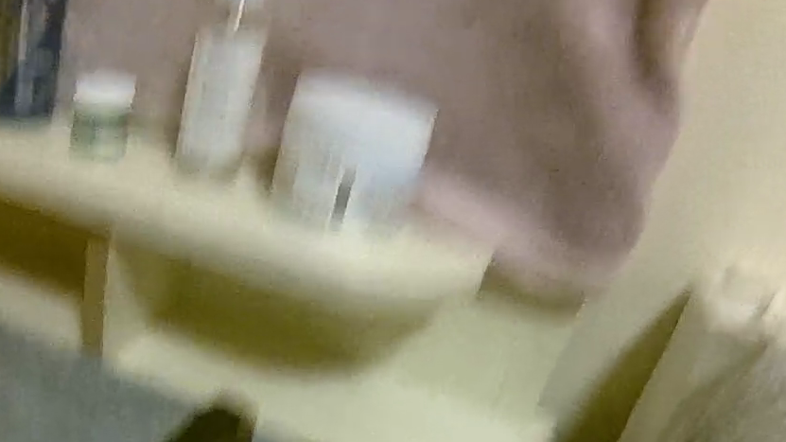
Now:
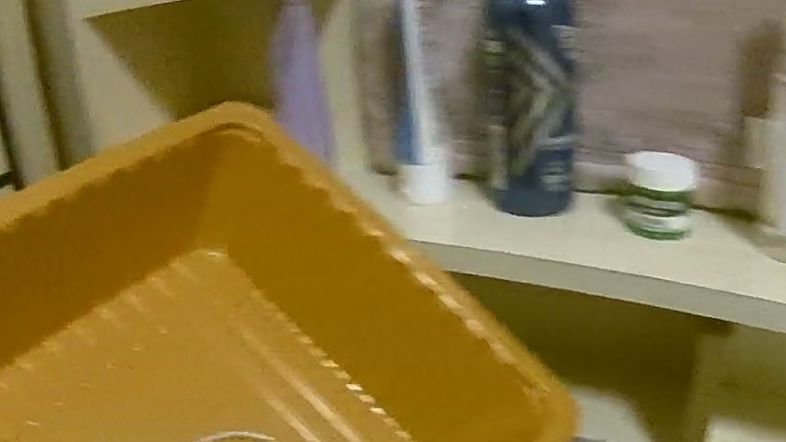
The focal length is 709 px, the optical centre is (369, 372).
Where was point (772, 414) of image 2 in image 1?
[214, 332]
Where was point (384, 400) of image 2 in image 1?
out of view
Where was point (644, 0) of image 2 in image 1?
out of view
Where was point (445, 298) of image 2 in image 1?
out of view
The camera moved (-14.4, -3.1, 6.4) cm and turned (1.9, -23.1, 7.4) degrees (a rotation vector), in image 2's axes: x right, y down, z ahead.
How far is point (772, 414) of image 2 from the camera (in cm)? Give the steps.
Same point in image 1: (214, 332)
Lens distortion: too large to triangulate
Depth ≈ 33.8 cm
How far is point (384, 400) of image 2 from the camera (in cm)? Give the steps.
Same point in image 1: out of view, so can't triangulate
Depth ≈ 33.2 cm
